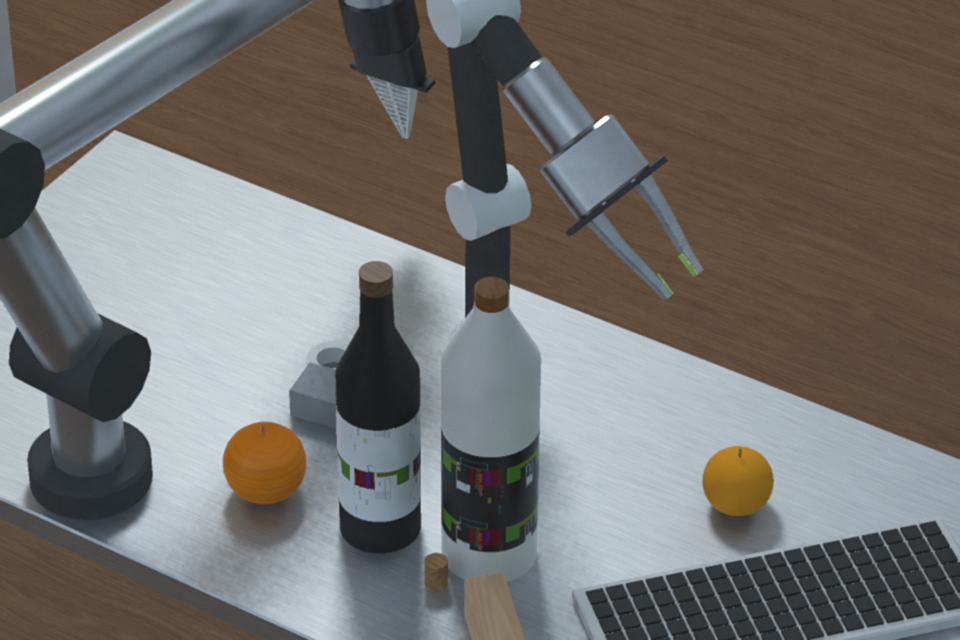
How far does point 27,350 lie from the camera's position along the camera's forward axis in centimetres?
300.1

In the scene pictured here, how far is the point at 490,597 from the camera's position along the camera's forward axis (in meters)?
2.94

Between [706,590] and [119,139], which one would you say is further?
[119,139]

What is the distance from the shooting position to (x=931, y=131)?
4.81 meters

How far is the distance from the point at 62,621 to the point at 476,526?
1.18 meters

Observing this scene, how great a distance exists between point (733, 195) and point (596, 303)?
1.035ft

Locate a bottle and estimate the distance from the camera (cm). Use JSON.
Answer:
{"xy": [378, 425], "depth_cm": 294.8}

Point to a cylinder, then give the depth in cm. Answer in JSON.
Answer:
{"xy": [436, 572], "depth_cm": 299.4}

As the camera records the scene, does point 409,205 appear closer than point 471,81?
No

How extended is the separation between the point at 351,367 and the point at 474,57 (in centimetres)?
31.9

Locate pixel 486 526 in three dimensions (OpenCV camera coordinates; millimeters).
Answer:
(6, 185, 2971)

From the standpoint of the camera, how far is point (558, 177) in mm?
2836

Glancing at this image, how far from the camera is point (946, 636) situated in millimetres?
2969

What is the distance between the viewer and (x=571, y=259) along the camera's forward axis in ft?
15.02

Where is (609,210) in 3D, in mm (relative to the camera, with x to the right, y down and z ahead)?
(182, -154, 4663)

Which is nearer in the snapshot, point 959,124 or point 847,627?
point 847,627

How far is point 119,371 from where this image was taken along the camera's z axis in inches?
118.11

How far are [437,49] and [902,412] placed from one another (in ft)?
3.37

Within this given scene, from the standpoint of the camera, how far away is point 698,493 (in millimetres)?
3113
